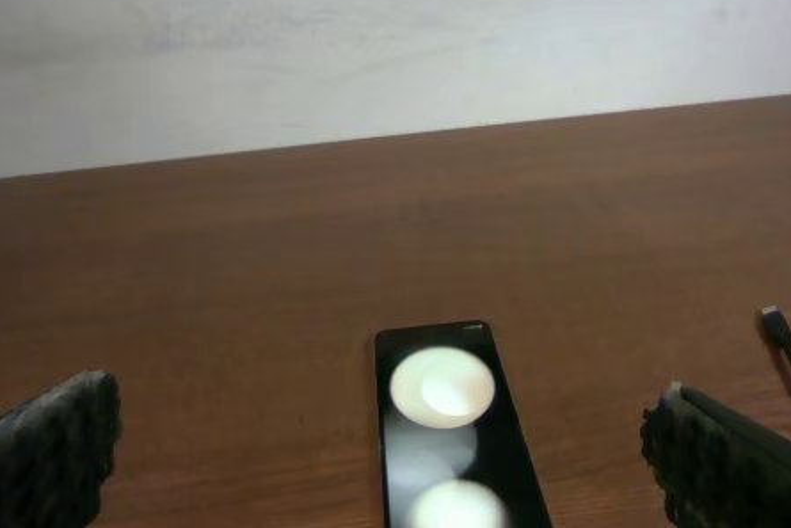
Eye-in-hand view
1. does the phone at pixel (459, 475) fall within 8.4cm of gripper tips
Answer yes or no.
no
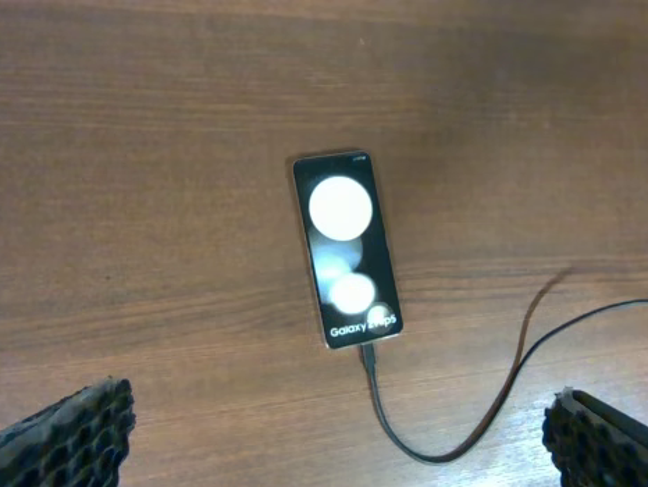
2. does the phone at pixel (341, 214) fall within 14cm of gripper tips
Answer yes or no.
no
